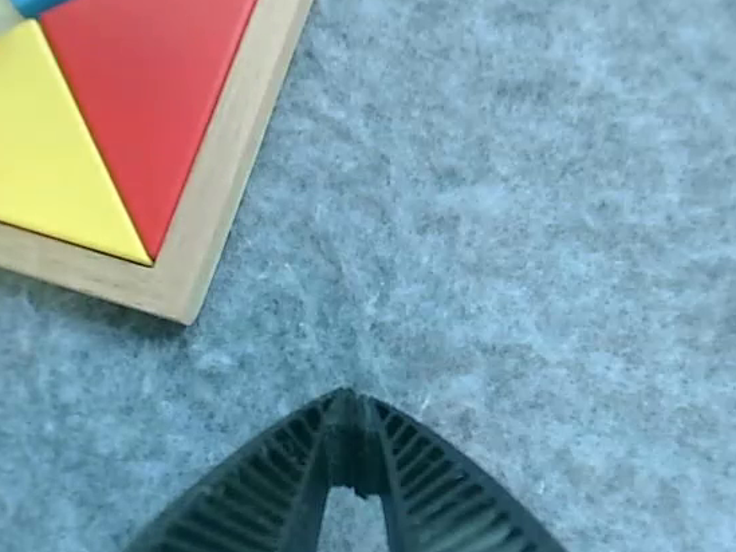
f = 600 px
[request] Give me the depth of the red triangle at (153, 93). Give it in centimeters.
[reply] 14.2 centimeters.
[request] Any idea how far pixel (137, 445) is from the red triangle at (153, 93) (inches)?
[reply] 3.1 inches.
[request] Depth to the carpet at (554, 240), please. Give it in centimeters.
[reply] 13.9 centimeters.
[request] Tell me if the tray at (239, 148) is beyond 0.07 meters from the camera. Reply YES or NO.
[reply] YES.
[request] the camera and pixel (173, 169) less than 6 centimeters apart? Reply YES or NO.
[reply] NO.
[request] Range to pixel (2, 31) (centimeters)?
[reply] 14.7 centimeters.
